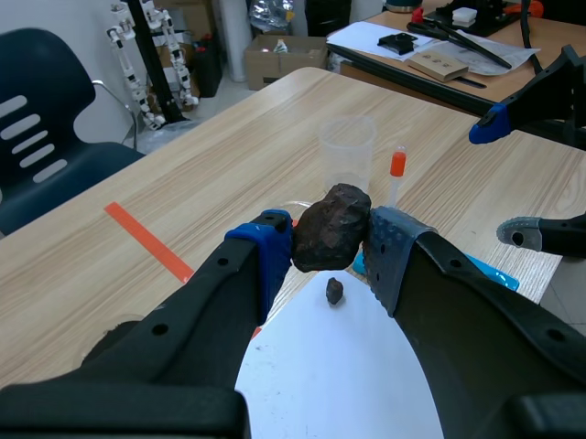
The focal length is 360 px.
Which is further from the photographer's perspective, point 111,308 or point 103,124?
point 103,124

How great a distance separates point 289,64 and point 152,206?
1761mm

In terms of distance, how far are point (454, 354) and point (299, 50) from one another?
91.16 inches

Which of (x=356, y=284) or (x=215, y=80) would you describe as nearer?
(x=356, y=284)

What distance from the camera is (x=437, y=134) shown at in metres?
0.594

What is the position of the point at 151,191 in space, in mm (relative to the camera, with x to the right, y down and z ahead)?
(-218, -52, 541)

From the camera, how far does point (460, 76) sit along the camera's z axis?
30.21 inches

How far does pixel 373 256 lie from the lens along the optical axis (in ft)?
0.465

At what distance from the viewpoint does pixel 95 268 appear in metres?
0.448

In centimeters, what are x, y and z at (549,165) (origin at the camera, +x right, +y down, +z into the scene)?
(37.5, -9.0, 52.7)

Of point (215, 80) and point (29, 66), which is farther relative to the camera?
point (215, 80)

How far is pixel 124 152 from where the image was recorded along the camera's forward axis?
3.504 ft

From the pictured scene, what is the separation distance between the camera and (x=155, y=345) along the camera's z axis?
0.073 metres

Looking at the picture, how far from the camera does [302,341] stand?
36.7 centimetres

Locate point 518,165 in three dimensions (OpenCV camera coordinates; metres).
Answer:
(0.331, -0.091, 0.531)

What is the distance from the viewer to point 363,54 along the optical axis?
2.904ft

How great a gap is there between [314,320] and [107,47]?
1.759 m

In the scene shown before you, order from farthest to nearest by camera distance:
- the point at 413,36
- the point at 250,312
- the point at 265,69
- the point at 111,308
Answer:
the point at 265,69 > the point at 413,36 > the point at 111,308 > the point at 250,312

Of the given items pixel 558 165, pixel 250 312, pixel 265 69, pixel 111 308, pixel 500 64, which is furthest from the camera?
pixel 265 69

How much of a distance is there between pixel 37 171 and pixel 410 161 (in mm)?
1031

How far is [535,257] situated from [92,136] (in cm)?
169.9

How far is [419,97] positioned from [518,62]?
0.219 m

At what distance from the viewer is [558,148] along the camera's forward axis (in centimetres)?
55.2
